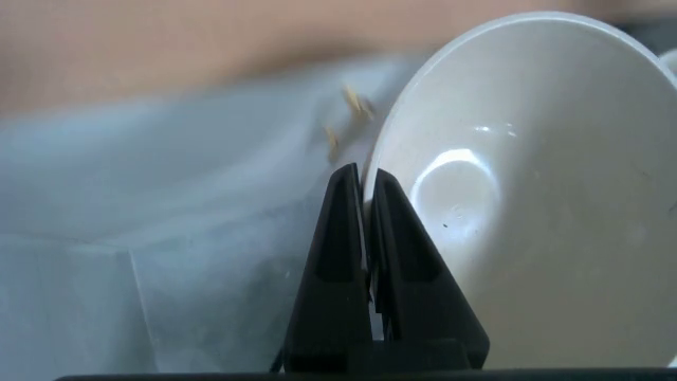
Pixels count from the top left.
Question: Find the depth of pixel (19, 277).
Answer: 463 mm.

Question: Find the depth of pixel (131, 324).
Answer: 746 mm.

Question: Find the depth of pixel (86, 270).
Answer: 629 mm.

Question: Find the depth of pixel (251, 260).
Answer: 886 mm.

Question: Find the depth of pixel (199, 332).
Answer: 829 mm.

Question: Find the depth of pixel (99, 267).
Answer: 676 mm.

